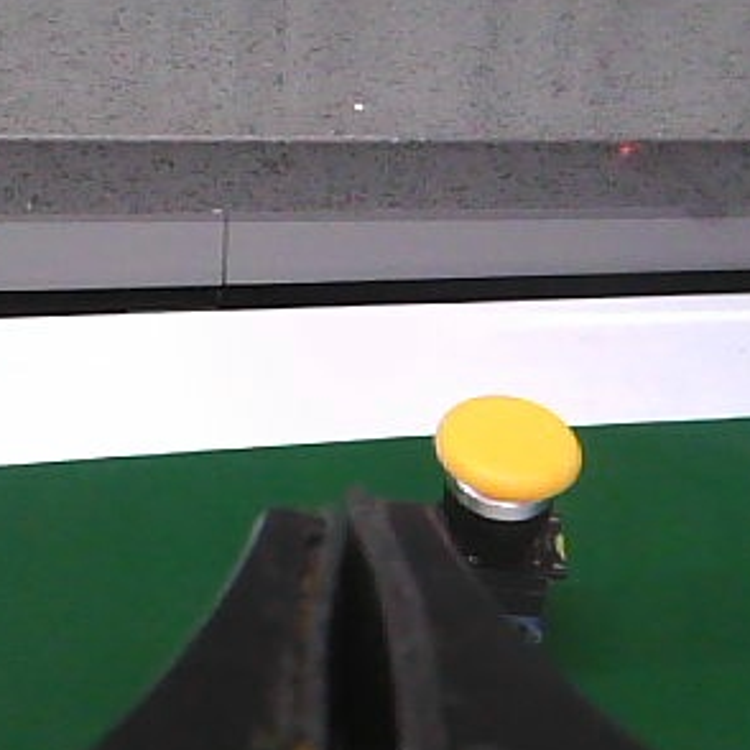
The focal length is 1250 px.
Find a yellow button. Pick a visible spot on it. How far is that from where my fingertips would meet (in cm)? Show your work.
Where the fingertips would meet: pixel (331, 662), depth ≈ 11.6 cm
Yellow button: pixel (506, 447), depth ≈ 33.8 cm
Ahead = object depth - fingertip depth = 33.8 - 11.6 = 22.2 cm
Right of the fingertips ≈ 4.6 cm
Down from the fingertips ≈ 0.5 cm
Distance = √(ahead² + right² + down²) = √(22.2² + 4.6² + 0.5²) = 22.7 cm
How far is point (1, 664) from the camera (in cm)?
34.8
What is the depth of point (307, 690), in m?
0.079
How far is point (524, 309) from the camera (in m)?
0.642
